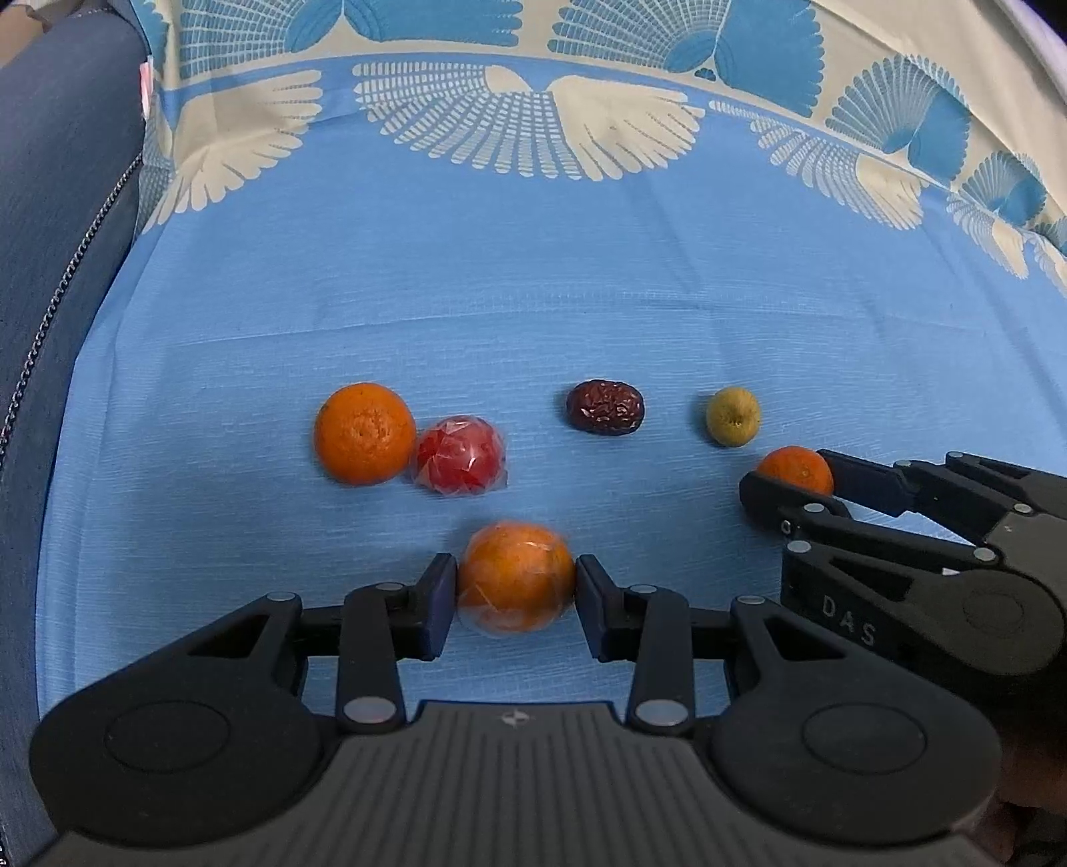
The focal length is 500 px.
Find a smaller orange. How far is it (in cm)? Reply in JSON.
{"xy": [801, 467], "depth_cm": 18.3}
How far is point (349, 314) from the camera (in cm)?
22.0
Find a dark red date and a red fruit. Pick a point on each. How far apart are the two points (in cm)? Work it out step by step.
Dark red date: pixel (601, 407), depth ≈ 19.8 cm
Red fruit: pixel (461, 453), depth ≈ 16.9 cm
Difference across the image ≈ 5.6 cm
Depth difference = 19.8 - 16.9 = 2.9 cm
Total distance = √(difference across the image² + depth difference²) = √(5.6² + 2.9²) = 6.3 cm
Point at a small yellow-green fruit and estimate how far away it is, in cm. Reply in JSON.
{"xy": [731, 417], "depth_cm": 20.3}
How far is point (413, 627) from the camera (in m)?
0.100
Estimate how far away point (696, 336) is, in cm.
23.5
